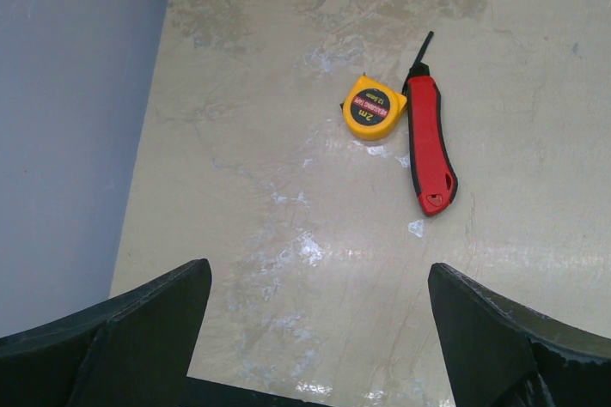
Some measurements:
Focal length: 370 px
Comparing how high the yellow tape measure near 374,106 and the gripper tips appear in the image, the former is higher.
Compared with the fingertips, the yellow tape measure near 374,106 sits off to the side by 4.4 cm to the right.
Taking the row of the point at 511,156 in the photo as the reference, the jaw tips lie below it.
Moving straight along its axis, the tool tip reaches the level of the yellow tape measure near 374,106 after 24.3 cm.
